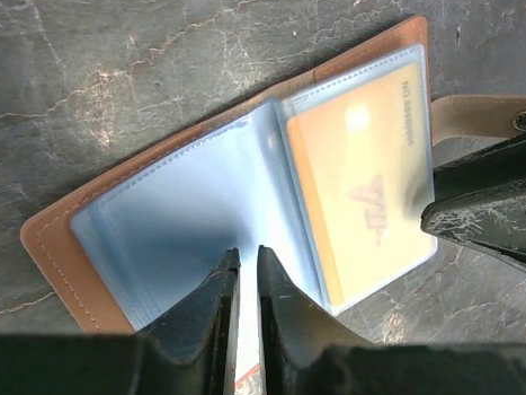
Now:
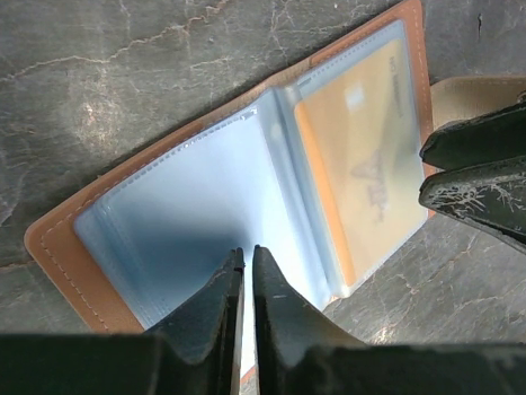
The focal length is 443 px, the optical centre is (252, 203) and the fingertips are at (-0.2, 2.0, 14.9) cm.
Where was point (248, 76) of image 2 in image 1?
[202, 113]
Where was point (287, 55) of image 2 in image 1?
[244, 89]
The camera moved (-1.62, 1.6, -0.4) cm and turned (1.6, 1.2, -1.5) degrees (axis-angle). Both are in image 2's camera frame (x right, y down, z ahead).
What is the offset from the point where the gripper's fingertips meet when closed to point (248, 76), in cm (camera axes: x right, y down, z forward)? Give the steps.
In image 1: (202, 113)
Lens distortion: small
Without the rotation = (202, 113) rotated by (-1.6, -1.2, 1.5) degrees = (195, 124)
Disparity in x = 195 - 248 = -53 px
Pixels from centre = 195 - 252 = -57 px
Depth = (focal length * move right - pixels from centre * move ahead) / disparity = (443 * (-1.62) - (-57) * (-0.4)) / (-53) = (-717.66 - 22.8) / (-53) = -740.46 / (-53) = 14.0 cm
Right of the camera = (x - centre x) * depth / focal length = (248 - 252) * 14.0 / 443 = -0.1 cm
Down from the camera = (y - centre y) * depth / focal length = (76 - 203) * 14.0 / 443 = -4.0 cm
Offset = (right, down, depth) - fingertips = (-0.1, -4.0, 14.0) - (-0.2, 2.0, 14.9) = (0.1, -6.0, -0.9) cm
Between the fingers? no
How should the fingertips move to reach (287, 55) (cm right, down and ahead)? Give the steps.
In image 1: (244, 89)
Lens distortion: small
Without the rotation = (244, 89) rotated by (-1.6, -1.2, 1.5) degrees = (238, 102)
Disparity in x = 238 - 287 = -49 px
Pixels from centre = 238 - 252 = -14 px
Depth = (focal length * move right - pixels from centre * move ahead) / disparity = (443 * (-1.62) - (-14) * (-0.4)) / (-49) = (-717.66 - 5.6) / (-49) = -723.26 / (-49) = 14.8 cm
Right of the camera = (x - centre x) * depth / focal length = (287 - 252) * 14.8 / 443 = 1.2 cm
Down from the camera = (y - centre y) * depth / focal length = (55 - 203) * 14.8 / 443 = -4.9 cm
Offset = (right, down, depth) - fingertips = (1.2, -4.9, 14.8) - (-0.2, 2.0, 14.9) = (1.4, -6.9, -0.1) cm
Between the fingers? no
